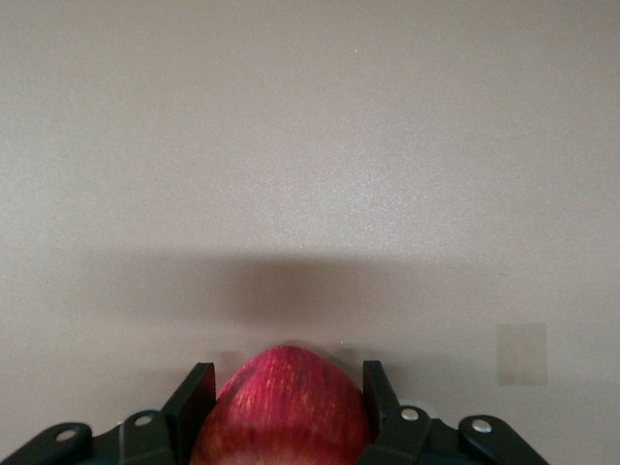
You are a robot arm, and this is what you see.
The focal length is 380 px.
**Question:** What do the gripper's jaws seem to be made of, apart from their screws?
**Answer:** hard plastic

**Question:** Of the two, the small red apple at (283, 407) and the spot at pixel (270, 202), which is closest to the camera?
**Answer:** small red apple at (283, 407)

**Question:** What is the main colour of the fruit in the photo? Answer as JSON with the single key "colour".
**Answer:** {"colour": "red"}

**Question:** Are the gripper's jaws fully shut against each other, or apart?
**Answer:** apart

